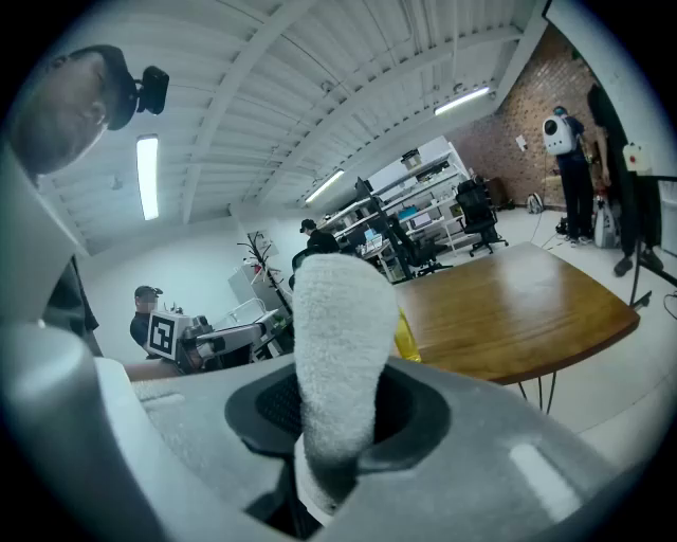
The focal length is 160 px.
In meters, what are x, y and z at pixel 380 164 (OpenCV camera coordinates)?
(0.969, -2.654, 3.472)

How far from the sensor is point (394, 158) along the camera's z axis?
329.3cm

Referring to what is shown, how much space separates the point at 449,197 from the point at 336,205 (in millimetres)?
3128

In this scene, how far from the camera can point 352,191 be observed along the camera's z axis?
4.22 m

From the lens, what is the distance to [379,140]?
2.86m

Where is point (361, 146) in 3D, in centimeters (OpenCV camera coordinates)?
(44.1, -275.3, 297.8)

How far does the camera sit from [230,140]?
1.43 m

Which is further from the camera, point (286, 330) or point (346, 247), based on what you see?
point (346, 247)

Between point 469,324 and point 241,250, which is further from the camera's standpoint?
point 241,250

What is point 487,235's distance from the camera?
6.717 ft

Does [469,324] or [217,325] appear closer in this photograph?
[469,324]

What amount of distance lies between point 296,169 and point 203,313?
294.3cm

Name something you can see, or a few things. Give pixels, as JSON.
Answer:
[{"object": "white cloth", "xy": [340, 348]}]

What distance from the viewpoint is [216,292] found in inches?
84.41

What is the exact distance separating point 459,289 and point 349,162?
385.8cm

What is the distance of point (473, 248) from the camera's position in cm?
228.3

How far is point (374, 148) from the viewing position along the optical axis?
297.6 cm

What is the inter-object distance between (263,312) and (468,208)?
3.45 metres
